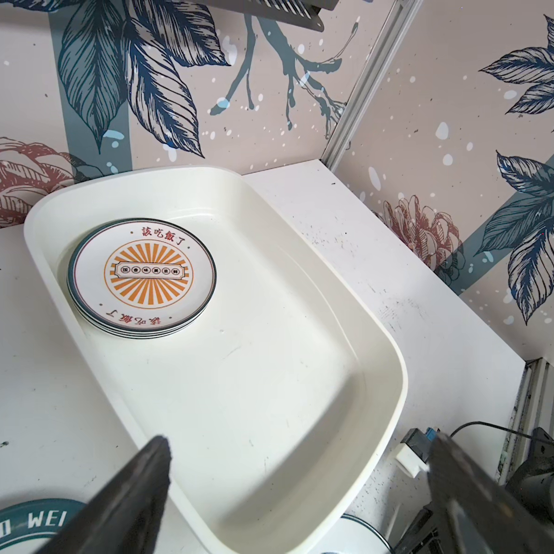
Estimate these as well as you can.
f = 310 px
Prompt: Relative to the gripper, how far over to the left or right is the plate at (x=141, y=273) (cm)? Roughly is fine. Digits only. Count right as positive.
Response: -21

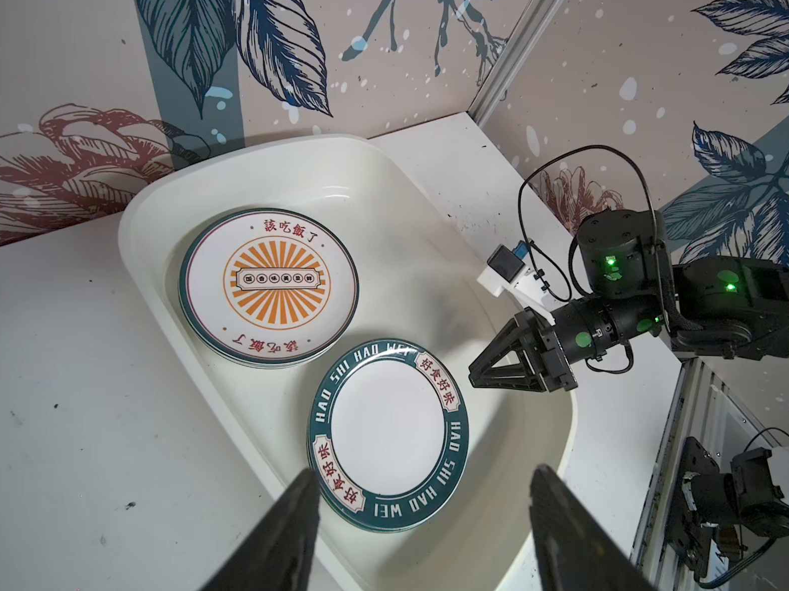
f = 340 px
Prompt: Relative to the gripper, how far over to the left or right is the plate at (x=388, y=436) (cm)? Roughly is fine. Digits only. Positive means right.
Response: -4

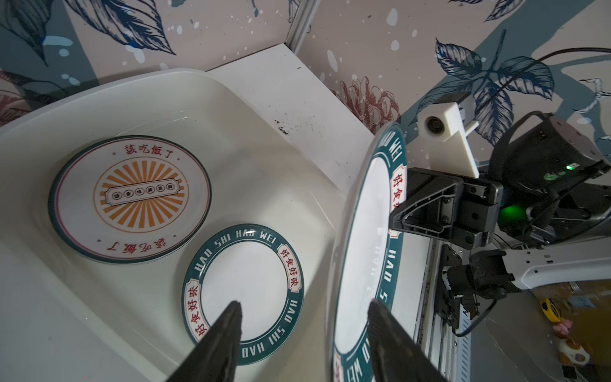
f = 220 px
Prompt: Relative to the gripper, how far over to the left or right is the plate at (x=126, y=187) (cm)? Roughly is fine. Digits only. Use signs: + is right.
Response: -25

